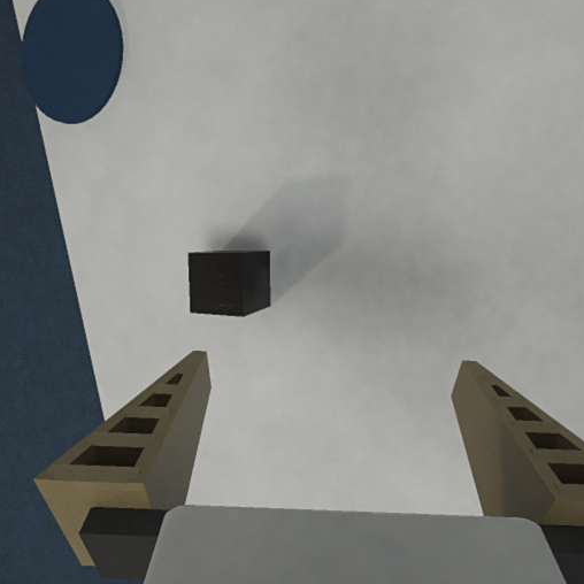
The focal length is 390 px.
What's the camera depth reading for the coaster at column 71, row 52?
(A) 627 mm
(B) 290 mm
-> (B) 290 mm
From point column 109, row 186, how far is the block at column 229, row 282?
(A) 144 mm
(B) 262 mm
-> (A) 144 mm
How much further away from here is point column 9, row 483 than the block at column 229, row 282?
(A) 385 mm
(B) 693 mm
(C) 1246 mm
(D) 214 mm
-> (C) 1246 mm
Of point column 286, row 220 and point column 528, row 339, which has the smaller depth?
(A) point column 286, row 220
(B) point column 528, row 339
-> (B) point column 528, row 339
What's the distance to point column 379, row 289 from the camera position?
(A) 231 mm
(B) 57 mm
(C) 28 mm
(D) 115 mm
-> (A) 231 mm
